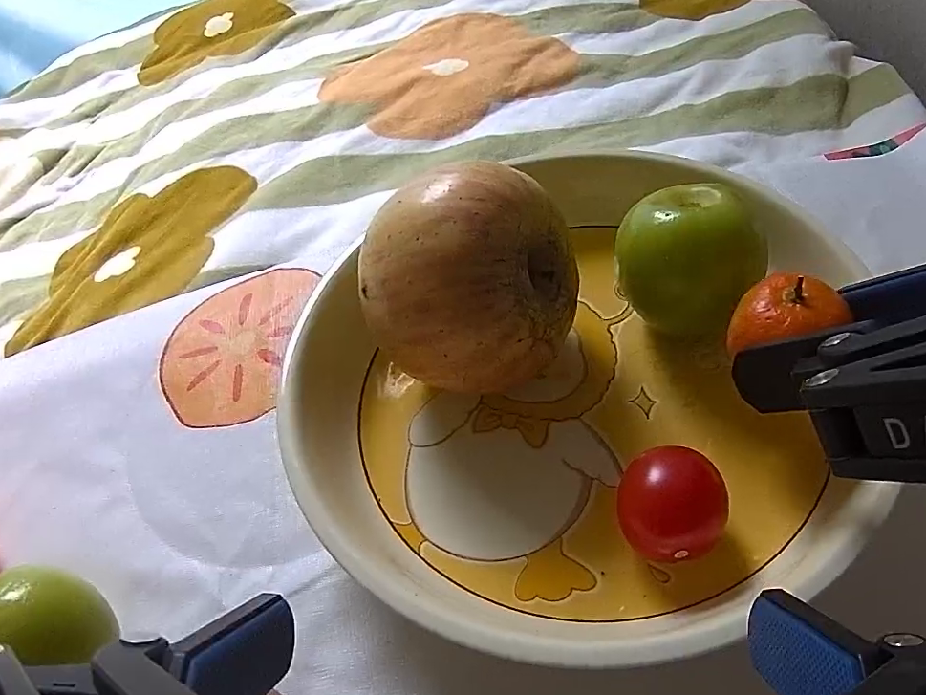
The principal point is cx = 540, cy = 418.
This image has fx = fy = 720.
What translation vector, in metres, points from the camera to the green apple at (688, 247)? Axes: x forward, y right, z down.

(0.216, 0.053, -0.060)

